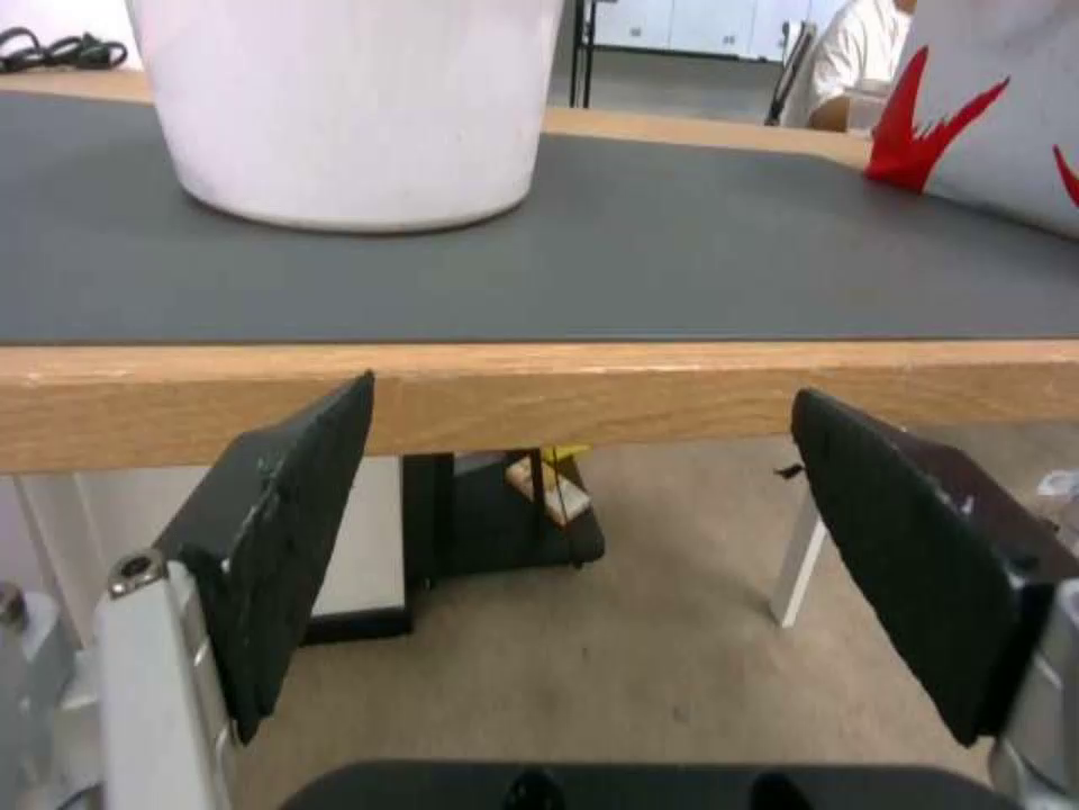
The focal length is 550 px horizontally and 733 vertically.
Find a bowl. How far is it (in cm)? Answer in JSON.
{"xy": [350, 106], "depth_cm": 23.5}
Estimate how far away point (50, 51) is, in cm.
59.4
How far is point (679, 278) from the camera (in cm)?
27.0
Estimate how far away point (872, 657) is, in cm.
116.7
